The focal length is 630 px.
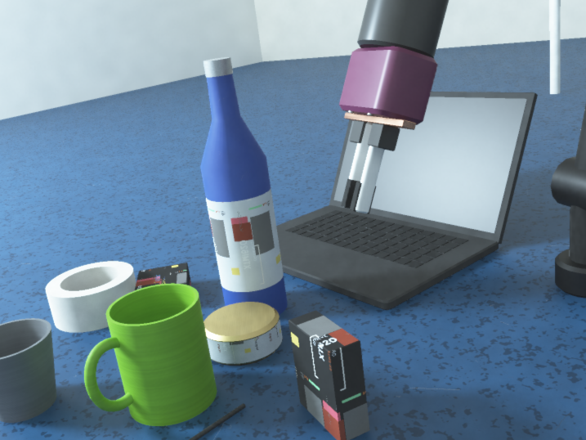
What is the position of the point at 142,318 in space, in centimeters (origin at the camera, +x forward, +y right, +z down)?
(61.8, -14.9, 9.7)

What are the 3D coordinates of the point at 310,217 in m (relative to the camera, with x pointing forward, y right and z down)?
(1.044, 0.028, -0.005)

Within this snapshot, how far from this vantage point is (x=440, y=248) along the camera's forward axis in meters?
0.846

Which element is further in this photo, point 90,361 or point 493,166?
point 493,166

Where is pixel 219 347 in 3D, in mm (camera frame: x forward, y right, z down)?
(645, -76, 131)

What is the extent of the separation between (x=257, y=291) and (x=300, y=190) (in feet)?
1.772

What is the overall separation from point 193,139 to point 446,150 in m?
1.168

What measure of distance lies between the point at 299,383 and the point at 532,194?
2.131ft

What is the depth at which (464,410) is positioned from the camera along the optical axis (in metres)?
0.538

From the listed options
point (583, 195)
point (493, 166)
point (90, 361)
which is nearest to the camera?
point (90, 361)

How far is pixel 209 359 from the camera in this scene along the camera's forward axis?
59.4 cm

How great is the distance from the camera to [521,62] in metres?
2.675

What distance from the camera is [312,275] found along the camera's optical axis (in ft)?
2.682

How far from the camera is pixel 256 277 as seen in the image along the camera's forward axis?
0.721 metres

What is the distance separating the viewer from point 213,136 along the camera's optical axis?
0.689m

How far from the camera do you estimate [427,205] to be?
939 mm

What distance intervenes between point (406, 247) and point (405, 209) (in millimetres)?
119

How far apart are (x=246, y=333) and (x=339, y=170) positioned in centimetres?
50.8

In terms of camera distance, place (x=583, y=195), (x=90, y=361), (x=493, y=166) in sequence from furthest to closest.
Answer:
(x=493, y=166) > (x=583, y=195) > (x=90, y=361)

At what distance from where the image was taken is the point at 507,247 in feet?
2.799

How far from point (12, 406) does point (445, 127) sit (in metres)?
0.680

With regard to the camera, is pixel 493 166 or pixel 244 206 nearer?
pixel 244 206
